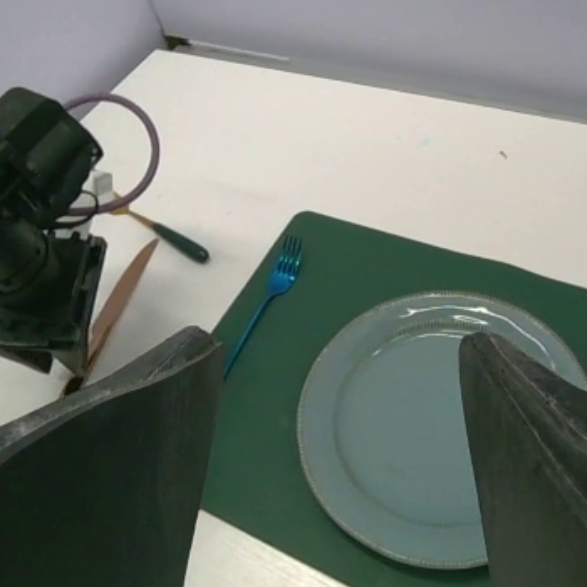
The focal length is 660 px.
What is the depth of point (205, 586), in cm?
45.6
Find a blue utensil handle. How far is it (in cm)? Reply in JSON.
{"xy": [270, 297], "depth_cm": 60.6}
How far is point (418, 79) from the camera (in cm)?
81.4
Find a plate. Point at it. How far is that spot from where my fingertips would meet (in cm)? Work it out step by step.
Where the fingertips would meet: pixel (338, 345), depth ≈ 14.9 cm
Plate: pixel (381, 423), depth ≈ 50.4 cm
Ahead = object depth − fingertip depth = 50.4 − 14.9 = 35.5 cm
Right of the fingertips ≈ 2.7 cm
Down from the fingertips ≈ 10.4 cm
Total distance = √(ahead² + right² + down²) = √(35.5² + 2.7² + 10.4²) = 37.1 cm
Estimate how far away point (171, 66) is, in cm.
90.0
